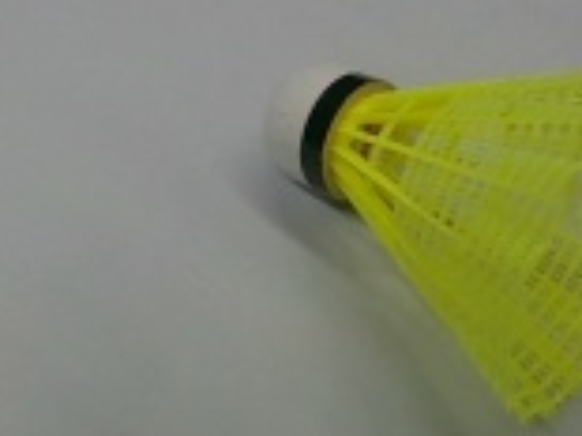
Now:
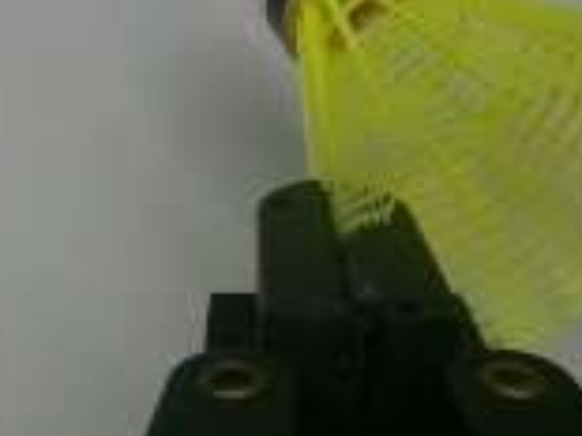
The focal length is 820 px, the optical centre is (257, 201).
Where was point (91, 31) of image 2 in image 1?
[154, 134]
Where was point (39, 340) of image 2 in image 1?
[161, 410]
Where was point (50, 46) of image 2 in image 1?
[119, 153]
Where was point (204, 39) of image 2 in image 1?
[256, 123]
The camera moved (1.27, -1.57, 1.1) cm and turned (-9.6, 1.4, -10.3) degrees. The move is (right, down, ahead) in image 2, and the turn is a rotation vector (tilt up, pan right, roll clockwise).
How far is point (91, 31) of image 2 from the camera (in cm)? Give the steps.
In image 1: (154, 134)
Lens distortion: small
Without the rotation = (154, 134) rotated by (9.6, -1.4, 10.3) degrees = (157, -27)
Parallax in x = 157 − 91 = 66 px
Pixels from centre = 157 − 257 = -100 px
Depth = (focal length × move right − pixels from centre × move ahead) ÷ parallax = (820 × 1.27 − (-100) × 1.1) ÷ 66 = (1041.4 − (-110)) ÷ 66 = 1151.4 ÷ 66 = 17.4 cm
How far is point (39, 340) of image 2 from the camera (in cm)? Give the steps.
In image 1: (161, 410)
Lens distortion: small
Without the rotation = (161, 410) rotated by (9.6, -1.4, 10.3) degrees = (121, 248)
Parallax in y = 248 − 340 = -92 px
Pixels from centre = 248 − 201 = 47 px
Depth = (focal length × move down − pixels from centre × move ahead) ÷ parallax = (820 × (-1.57) − 47 × 1.1) ÷ (-92) = (-1287.4 − 51.7) ÷ (-92) = -1339.1 ÷ (-92) = 14.6 cm
